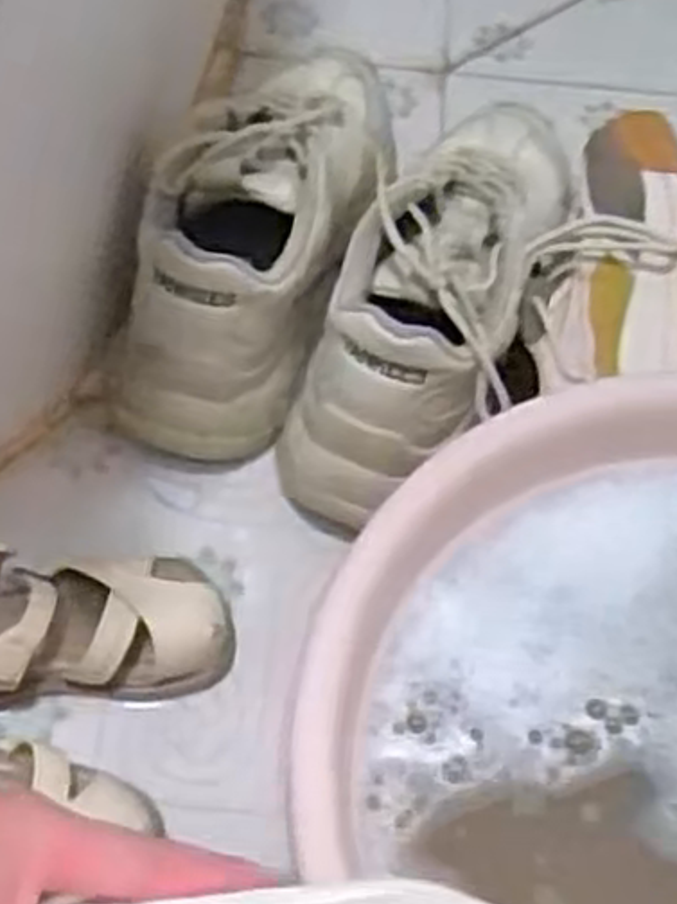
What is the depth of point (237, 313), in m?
0.68
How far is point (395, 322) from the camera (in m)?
0.66
